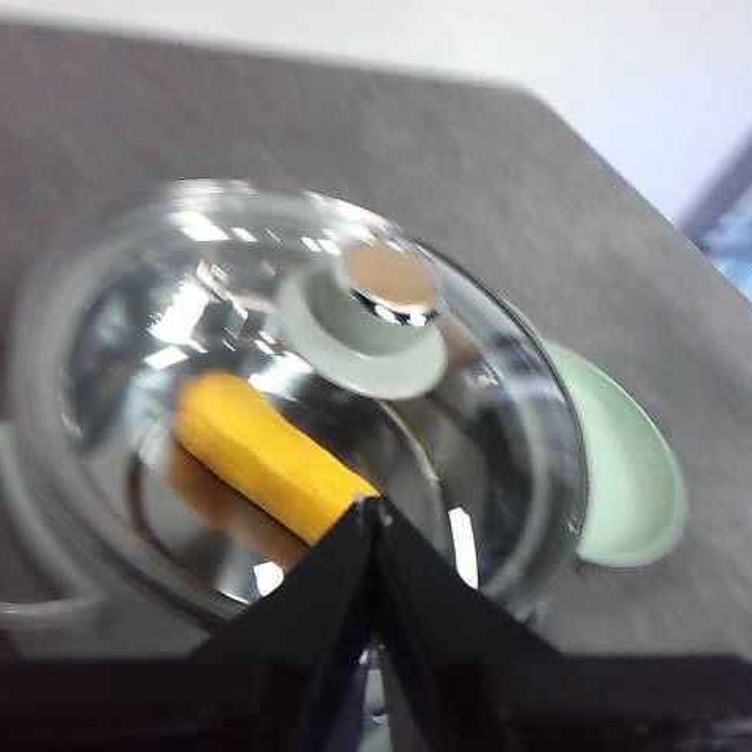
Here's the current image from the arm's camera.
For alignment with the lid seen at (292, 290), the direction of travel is left.
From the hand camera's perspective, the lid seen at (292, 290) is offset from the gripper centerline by 0.8 cm up.
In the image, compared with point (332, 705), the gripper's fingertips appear higher.
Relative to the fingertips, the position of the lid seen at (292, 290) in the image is higher.
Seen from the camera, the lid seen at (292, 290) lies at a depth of 27.1 cm.
